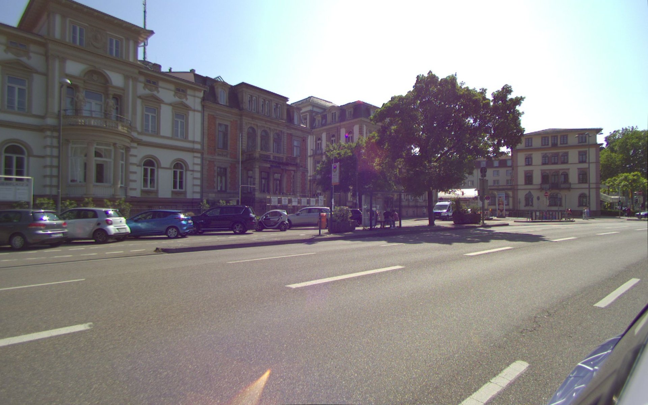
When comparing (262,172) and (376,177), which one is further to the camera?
(376,177)

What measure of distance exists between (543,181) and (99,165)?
7344 cm

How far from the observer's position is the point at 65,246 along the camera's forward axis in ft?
43.3

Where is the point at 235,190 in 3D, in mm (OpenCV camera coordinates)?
(-8467, -824, 33746)

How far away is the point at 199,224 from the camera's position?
1962 cm

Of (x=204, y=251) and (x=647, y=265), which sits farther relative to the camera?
(x=204, y=251)

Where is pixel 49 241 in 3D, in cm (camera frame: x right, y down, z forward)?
(-1019, 154, 1263)

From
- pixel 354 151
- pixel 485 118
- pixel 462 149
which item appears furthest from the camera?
pixel 354 151

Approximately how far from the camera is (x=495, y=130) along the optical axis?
2071 cm

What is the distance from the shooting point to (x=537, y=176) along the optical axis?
6679 centimetres

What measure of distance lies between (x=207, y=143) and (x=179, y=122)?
13.0ft

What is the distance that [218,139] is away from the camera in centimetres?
3279

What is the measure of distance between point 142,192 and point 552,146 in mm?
71441

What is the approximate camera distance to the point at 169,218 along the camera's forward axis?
55.4ft

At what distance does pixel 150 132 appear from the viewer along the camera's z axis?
2900 cm

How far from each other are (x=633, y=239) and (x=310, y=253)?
562 inches

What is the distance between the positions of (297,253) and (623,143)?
96.0 metres

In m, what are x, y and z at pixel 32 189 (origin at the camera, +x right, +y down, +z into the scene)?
(-15.18, -0.48, 17.71)

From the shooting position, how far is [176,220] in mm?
16955

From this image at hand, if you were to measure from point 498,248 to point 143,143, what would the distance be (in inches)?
1036

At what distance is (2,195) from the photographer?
55.4 ft

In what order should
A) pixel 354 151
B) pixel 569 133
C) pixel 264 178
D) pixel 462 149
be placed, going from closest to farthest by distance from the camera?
pixel 462 149, pixel 264 178, pixel 354 151, pixel 569 133

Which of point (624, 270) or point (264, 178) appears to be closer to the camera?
point (624, 270)
